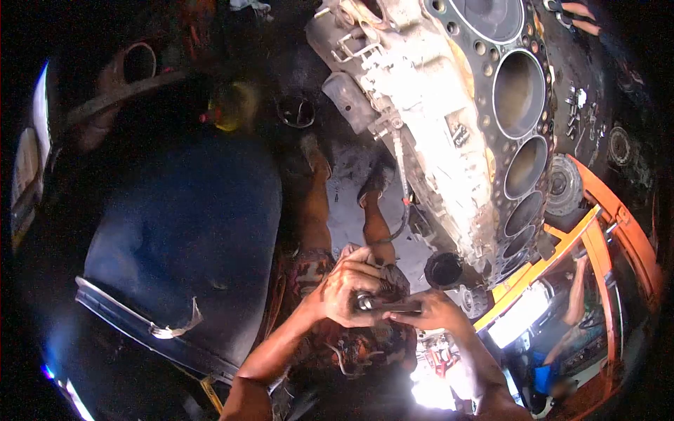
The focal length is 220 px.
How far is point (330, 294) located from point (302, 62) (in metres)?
1.021

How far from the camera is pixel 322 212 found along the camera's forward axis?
0.800 metres

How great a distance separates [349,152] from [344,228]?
530 millimetres

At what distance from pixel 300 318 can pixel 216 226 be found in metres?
0.370

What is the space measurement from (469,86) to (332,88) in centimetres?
38.2

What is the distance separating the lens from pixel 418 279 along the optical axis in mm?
1768

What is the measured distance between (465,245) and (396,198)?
24.11 inches

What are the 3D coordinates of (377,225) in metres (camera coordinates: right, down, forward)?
(0.163, 0.041, 0.953)

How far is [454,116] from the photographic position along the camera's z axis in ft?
0.783

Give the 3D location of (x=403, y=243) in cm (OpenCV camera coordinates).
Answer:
(45.6, 19.9, 150.6)

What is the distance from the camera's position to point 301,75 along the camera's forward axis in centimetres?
83.6

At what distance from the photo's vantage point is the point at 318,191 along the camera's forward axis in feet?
2.789

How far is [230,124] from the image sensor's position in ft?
2.360

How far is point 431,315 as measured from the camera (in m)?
0.360

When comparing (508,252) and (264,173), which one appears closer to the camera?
(508,252)

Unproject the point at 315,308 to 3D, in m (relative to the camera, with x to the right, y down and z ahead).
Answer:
(-0.039, 0.145, 0.315)

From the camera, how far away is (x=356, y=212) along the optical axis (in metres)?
1.293

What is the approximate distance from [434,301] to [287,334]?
28.3 cm

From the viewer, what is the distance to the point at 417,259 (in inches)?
65.57
